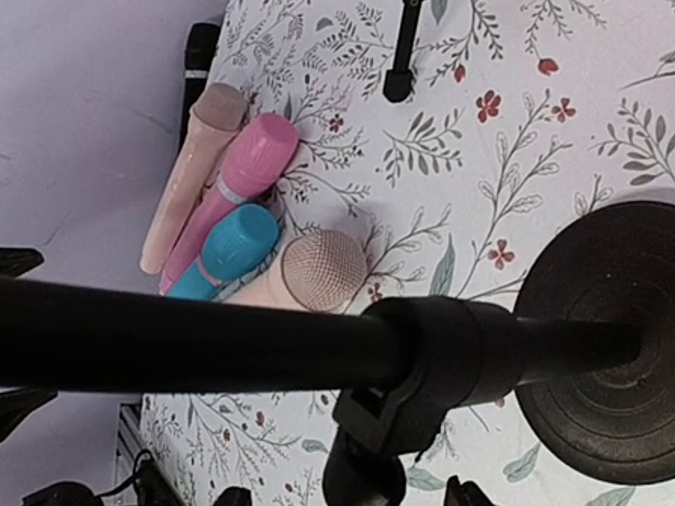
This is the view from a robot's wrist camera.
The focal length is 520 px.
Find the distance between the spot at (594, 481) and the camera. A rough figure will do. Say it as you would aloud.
Eighteen centimetres
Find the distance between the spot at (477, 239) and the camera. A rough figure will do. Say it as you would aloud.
Twenty-five centimetres
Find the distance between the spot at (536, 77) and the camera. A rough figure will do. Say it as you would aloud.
Twenty-three centimetres
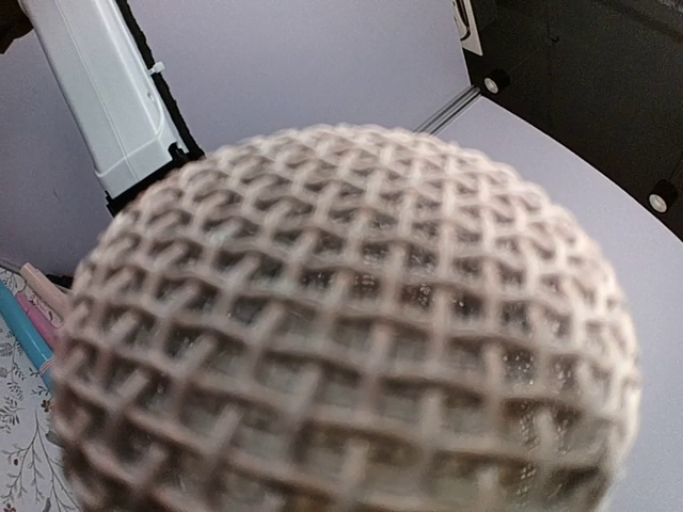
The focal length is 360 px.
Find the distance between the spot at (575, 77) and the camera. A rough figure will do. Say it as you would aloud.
Two hundred thirty-four centimetres
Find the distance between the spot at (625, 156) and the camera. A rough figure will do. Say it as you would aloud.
Two hundred thirty-three centimetres
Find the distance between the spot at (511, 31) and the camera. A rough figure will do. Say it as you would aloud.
Two hundred forty-four centimetres
